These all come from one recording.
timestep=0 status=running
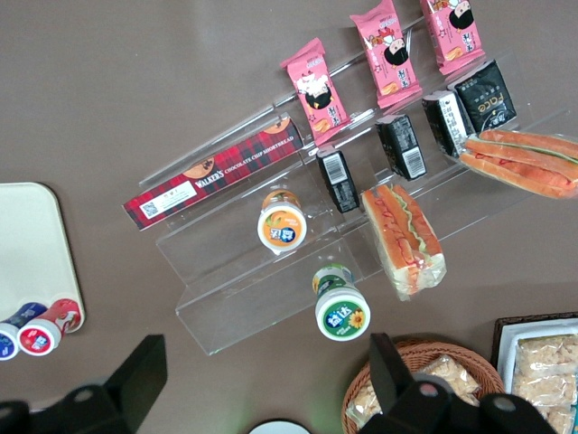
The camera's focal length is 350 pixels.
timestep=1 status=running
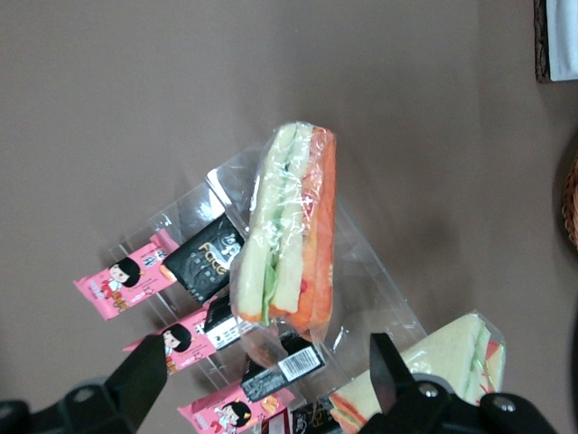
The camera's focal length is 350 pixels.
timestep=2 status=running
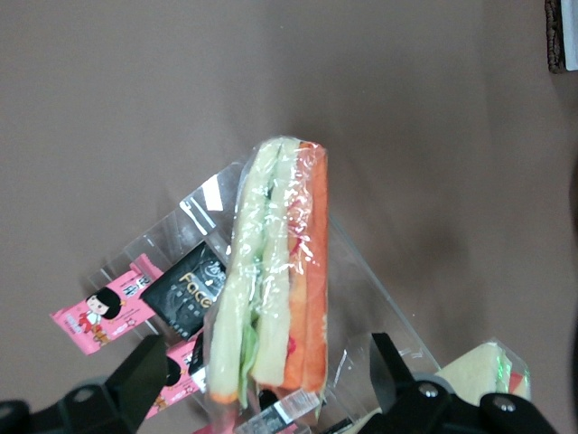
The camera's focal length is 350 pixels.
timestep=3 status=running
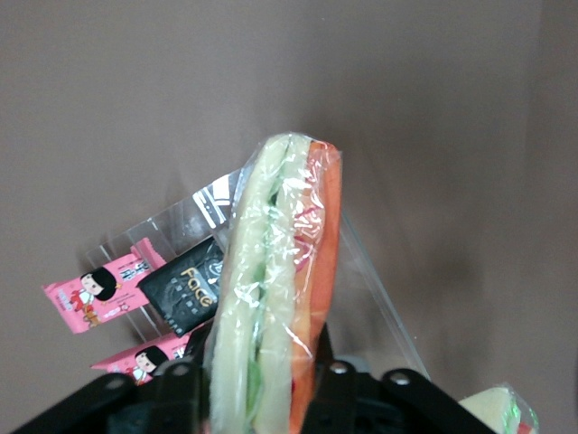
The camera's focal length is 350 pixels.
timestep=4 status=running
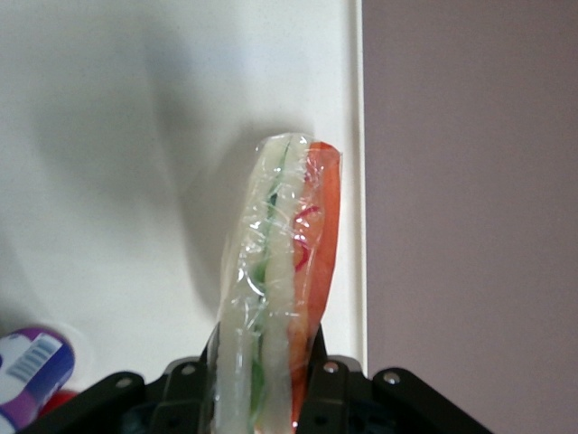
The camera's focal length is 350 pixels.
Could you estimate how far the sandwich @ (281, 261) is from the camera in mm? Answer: 146
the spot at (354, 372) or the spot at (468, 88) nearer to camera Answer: spot at (354, 372)
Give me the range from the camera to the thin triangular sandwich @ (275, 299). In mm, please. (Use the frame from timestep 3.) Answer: 126
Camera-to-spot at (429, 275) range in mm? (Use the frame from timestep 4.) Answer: 268
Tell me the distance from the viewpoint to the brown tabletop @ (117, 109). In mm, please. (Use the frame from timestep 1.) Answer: 396
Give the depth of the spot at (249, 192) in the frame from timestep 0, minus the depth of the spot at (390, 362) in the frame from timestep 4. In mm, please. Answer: 247
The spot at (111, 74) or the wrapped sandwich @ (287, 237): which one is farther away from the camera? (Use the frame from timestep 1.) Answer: spot at (111, 74)
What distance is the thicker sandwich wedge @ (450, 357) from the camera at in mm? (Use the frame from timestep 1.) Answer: 257
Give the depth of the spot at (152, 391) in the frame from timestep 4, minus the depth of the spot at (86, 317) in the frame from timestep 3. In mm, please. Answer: -214
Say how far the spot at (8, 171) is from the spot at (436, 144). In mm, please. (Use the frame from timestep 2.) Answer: 461
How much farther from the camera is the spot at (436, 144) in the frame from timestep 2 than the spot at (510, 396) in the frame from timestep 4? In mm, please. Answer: 61
